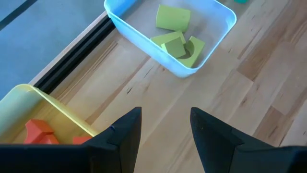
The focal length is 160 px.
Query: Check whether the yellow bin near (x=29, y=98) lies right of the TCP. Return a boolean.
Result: False
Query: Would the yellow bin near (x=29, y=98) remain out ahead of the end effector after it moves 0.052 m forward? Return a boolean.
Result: True
